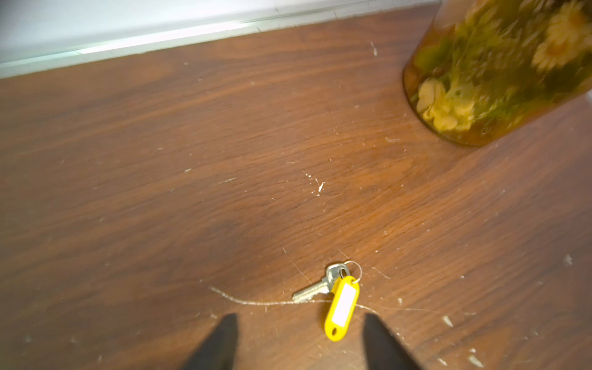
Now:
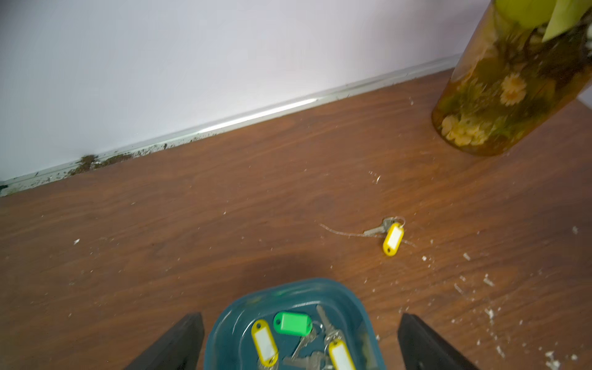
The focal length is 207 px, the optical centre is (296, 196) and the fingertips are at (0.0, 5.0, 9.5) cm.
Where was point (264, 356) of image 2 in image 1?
out of view
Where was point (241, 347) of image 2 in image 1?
out of view
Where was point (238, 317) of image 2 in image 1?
out of view
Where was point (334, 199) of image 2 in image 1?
[242, 230]
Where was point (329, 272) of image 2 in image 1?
out of view
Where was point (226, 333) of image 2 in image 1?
out of view
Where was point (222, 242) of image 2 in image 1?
out of view
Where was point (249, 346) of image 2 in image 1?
out of view
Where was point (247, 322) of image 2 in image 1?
out of view
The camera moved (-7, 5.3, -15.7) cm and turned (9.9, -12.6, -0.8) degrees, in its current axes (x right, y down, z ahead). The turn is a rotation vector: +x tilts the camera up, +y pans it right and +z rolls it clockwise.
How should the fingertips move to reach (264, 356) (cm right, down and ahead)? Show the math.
Same point in image 1: out of view, so can't triangulate
Estimated depth ≈ 23.6 cm
Right of the camera ≈ -3.6 cm
Down from the camera ≈ 17.0 cm
From the fingertips = (right, down, depth) - fingertips = (-3.6, 17.0, 23.6) - (0.0, 5.0, 9.5) = (-3.6, 12.0, 14.1) cm
Is that point where the fingertips would close? no
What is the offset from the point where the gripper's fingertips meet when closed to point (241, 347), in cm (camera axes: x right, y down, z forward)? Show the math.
Same point in image 1: out of view, so can't triangulate
Estimated depth ≈ 24.3 cm
Right of the camera ≈ -6.4 cm
Down from the camera ≈ 16.6 cm
From the fingertips = (right, down, depth) - fingertips = (-6.4, 16.6, 24.3) - (0.0, 5.0, 9.5) = (-6.4, 11.6, 14.8) cm
Is that point where the fingertips would close? no
